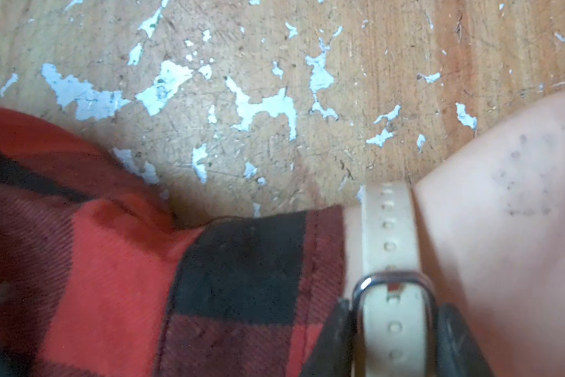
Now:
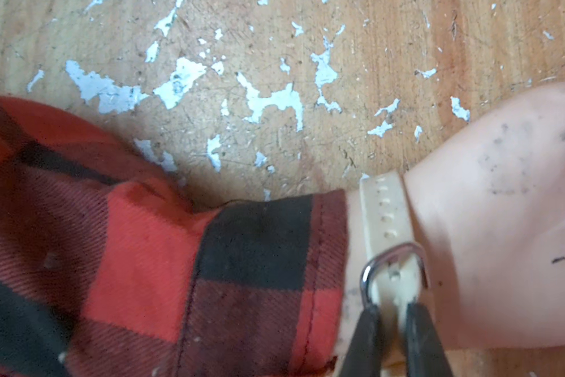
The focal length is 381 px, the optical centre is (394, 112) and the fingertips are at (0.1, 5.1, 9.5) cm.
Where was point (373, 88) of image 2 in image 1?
[372, 93]
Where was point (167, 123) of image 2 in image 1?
[149, 130]
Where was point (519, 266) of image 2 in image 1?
[538, 295]
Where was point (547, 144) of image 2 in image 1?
out of view
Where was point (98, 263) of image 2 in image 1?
[61, 294]
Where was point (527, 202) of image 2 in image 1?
[548, 224]
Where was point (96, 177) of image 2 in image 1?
[64, 193]
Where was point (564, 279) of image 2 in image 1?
out of view
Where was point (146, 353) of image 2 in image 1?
out of view
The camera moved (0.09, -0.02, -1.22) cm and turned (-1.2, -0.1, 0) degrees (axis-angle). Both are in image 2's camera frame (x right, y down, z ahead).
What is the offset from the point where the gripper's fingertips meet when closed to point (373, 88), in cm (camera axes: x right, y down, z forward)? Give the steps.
Same point in image 1: (372, 93)
Lens distortion: small
Without the rotation = (372, 93) rotated by (1.2, 0.1, 0) degrees = (373, 85)
Disparity in y = 85 - 88 = -3 px, too small to triangulate
Depth by eye ≈ 16.8 cm
Right of the camera = (x - centre x) * depth / focal length = (373 - 394) * 16.8 / 381 = -0.9 cm
Down from the camera = (y - centre y) * depth / focal length = (88 - 112) * 16.8 / 381 = -1.1 cm
From the fingertips = (right, down, depth) - fingertips = (-0.9, -1.1, 16.8) - (0.1, 5.1, 9.5) = (-1.0, -6.2, 7.3) cm
Is that point where the fingertips would close? no
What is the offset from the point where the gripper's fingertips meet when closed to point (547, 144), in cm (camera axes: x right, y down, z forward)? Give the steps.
Same point in image 1: out of view, so can't triangulate
Depth by eye ≈ 11.6 cm
Right of the camera = (x - centre x) * depth / focal length = (547 - 394) * 11.6 / 381 = 4.7 cm
Down from the camera = (y - centre y) * depth / focal length = (144 - 112) * 11.6 / 381 = 1.0 cm
From the fingertips = (right, down, depth) - fingertips = (4.7, 1.0, 11.6) - (0.1, 5.1, 9.5) = (4.6, -4.1, 2.1) cm
Is that point where the fingertips would close? no
